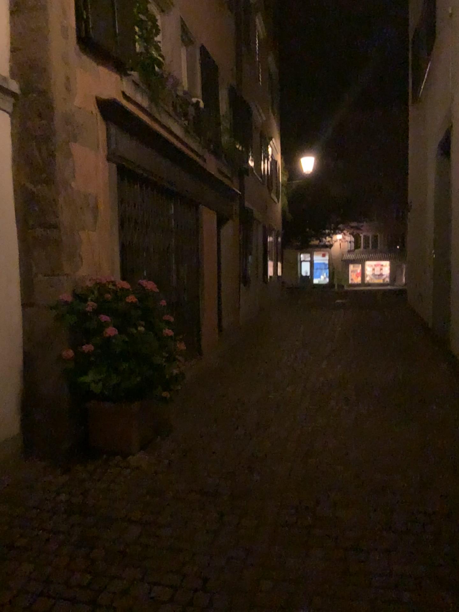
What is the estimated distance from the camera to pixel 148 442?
397 cm

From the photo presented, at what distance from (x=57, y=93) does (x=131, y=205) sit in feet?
4.28

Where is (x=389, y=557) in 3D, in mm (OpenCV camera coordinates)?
(779, 1246, 2469)

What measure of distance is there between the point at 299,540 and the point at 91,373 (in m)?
1.78

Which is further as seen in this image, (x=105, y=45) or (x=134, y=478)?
(x=105, y=45)

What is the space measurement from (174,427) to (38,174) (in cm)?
228

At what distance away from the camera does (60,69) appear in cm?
372

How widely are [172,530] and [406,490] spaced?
1.43m

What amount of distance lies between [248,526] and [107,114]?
3308 mm

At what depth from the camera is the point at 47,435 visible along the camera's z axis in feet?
12.3

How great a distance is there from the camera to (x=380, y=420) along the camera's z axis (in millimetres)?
4320

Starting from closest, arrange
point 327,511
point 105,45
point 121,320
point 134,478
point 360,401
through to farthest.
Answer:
point 327,511, point 134,478, point 121,320, point 105,45, point 360,401

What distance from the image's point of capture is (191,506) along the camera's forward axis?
3.03m

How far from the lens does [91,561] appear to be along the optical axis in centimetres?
251

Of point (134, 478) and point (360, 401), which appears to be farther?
point (360, 401)

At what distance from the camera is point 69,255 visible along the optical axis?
3.78m

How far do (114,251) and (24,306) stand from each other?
989 millimetres

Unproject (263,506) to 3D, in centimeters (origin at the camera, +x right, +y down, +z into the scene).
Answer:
(20, 123, 302)

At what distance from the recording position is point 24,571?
2426mm

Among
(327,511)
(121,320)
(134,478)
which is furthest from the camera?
(121,320)

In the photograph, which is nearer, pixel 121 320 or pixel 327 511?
pixel 327 511

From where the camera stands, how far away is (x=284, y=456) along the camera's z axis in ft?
12.2

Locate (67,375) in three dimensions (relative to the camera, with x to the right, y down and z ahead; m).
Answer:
(-1.15, 0.54, 3.63)
